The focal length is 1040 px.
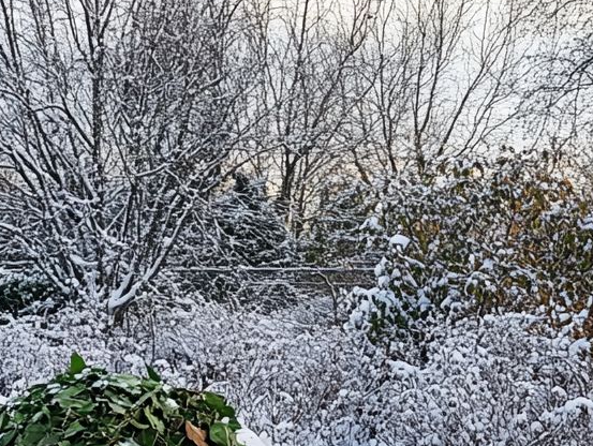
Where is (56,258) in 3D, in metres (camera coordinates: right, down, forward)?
(-2.58, 0.38, 11.01)

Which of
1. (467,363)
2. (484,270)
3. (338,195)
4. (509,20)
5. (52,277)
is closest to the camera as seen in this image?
(467,363)

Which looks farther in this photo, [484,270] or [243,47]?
[243,47]

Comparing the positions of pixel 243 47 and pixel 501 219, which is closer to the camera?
pixel 501 219

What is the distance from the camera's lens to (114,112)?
10.9m

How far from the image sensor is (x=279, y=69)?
1345cm

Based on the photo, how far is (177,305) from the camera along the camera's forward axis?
11.0m

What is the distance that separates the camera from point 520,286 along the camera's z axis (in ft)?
24.7

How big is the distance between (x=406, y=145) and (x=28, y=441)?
1483 cm

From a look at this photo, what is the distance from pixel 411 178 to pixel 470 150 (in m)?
0.68

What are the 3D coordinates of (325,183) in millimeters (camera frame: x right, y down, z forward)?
(372, -508, 13662)

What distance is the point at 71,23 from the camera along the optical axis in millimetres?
11099

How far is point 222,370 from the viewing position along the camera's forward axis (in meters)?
7.93

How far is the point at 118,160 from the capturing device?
11.0 metres

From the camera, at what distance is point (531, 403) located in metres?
5.89

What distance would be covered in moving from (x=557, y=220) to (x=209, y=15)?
5285 mm

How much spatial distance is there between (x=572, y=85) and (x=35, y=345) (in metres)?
6.39

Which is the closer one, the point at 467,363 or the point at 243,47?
the point at 467,363

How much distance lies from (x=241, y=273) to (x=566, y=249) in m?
4.72

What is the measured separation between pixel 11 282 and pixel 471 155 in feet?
17.6

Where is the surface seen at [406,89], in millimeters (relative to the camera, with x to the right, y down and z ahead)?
(1795, -2179, 17267)

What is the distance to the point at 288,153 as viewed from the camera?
12631 mm

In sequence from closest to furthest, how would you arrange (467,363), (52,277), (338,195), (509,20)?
(467,363) → (52,277) → (338,195) → (509,20)
